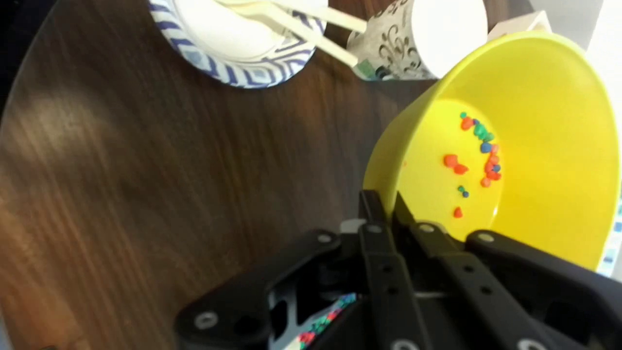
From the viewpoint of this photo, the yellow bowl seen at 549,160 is 23.0 centimetres away.
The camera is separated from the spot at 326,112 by 37.5 centimetres.
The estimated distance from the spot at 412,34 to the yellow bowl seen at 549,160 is 13.2 centimetres.
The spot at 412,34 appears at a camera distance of 27.4 centimetres.
